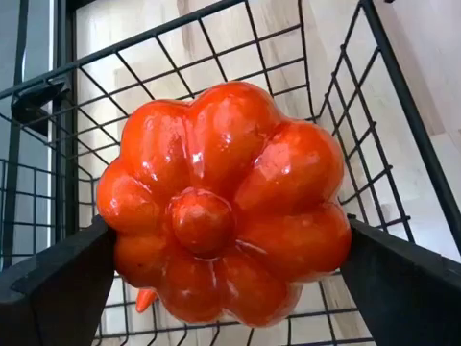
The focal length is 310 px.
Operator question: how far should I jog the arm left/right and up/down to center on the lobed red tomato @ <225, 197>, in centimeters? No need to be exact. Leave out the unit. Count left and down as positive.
[+0, -2]

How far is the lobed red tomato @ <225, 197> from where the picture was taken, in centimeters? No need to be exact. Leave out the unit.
9

